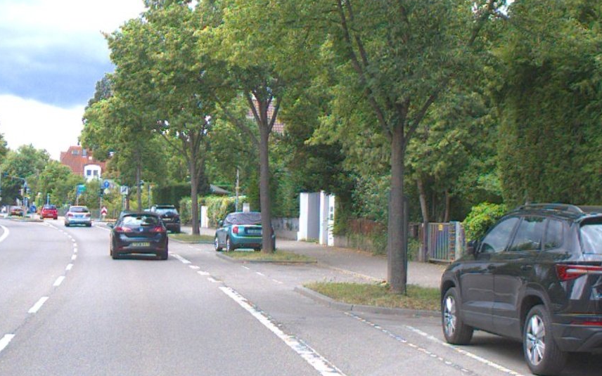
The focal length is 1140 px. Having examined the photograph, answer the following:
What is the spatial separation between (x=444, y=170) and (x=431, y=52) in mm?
14359

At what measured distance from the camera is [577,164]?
20.9 m

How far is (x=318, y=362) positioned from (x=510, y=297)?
2.20 meters

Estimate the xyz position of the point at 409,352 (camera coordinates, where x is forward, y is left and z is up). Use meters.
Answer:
(12.79, -1.20, -1.74)

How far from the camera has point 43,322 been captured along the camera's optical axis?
1487cm

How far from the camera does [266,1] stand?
1926 centimetres

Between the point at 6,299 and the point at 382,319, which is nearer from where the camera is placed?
the point at 382,319

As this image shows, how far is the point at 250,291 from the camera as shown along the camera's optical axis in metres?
21.9

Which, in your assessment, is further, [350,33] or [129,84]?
[129,84]

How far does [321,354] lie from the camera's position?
12422 millimetres

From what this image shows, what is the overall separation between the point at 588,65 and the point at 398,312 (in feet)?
18.4

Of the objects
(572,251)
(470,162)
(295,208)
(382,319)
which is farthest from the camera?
(295,208)

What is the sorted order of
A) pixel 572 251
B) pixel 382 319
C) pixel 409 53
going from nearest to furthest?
1. pixel 572 251
2. pixel 382 319
3. pixel 409 53

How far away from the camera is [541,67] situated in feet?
72.5

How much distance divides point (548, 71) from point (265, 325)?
29.6ft

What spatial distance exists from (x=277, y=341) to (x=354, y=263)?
64.7ft

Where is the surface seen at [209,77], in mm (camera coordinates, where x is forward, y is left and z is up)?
(37662, 3045, 3506)

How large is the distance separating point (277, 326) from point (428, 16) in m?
5.13

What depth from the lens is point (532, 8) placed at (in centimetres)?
1957

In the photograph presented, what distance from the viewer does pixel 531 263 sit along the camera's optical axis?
39.0ft

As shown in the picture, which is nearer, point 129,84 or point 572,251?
point 572,251

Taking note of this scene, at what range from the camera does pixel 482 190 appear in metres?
31.9

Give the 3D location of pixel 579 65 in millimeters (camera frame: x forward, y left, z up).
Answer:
(20401, -4782, 2021)
